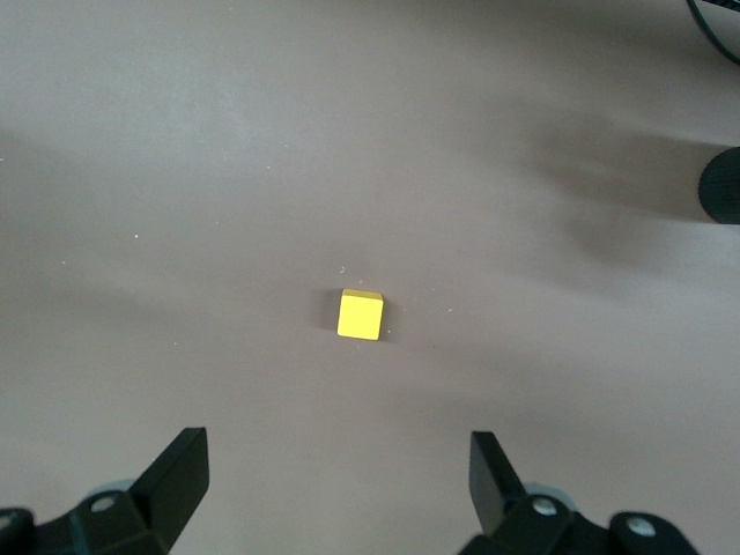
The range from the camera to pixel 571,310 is 58.3 cm.
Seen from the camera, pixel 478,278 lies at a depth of 57.8 cm.
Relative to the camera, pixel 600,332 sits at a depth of 58.7 cm.
